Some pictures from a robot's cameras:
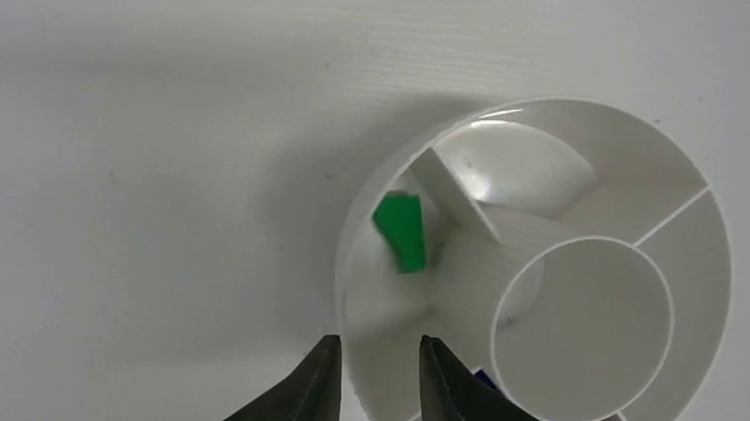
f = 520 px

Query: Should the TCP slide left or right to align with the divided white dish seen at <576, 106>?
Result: right
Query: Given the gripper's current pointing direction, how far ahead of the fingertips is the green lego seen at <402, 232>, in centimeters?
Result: 7.9
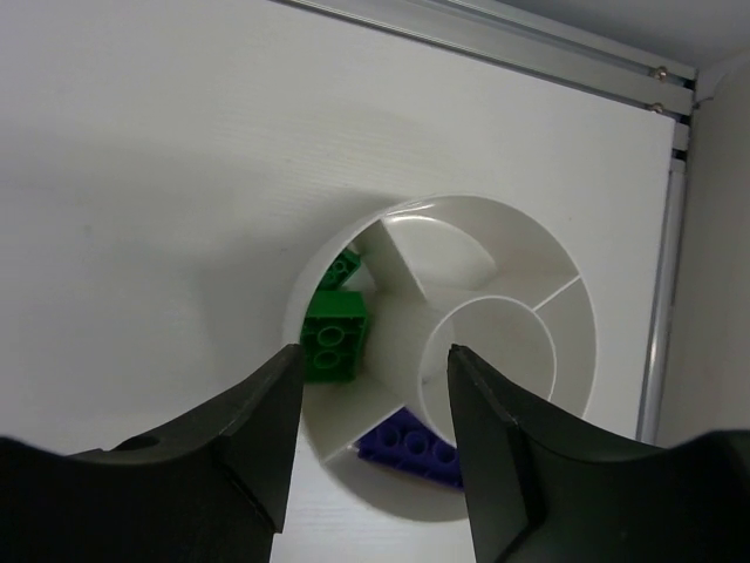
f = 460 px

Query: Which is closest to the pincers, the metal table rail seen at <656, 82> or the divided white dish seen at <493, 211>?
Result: divided white dish
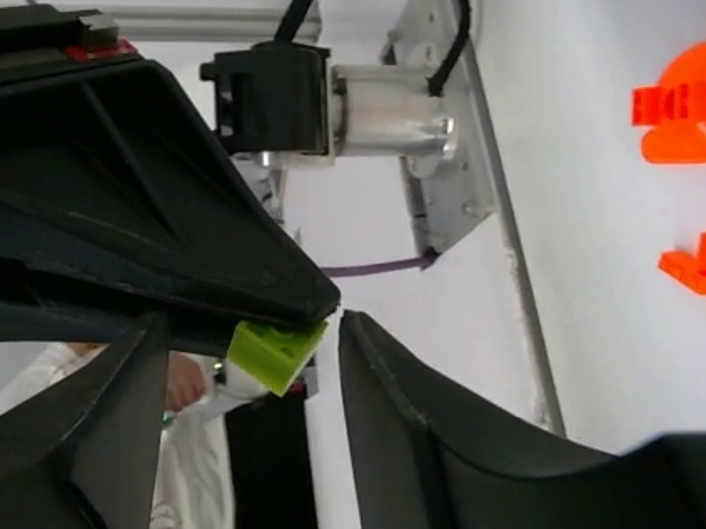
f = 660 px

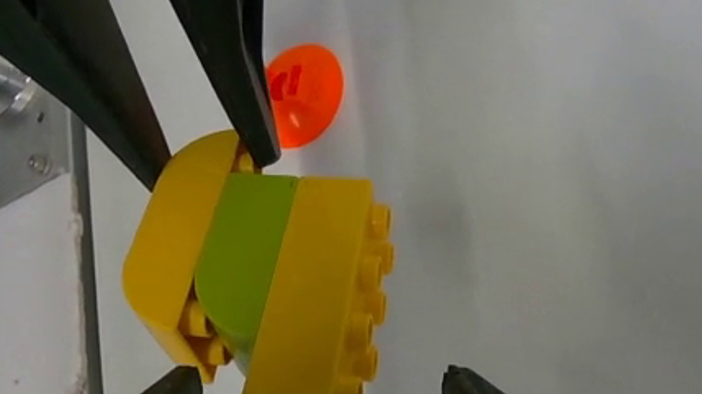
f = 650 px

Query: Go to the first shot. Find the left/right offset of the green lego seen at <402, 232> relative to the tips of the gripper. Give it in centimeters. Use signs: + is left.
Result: -0.9
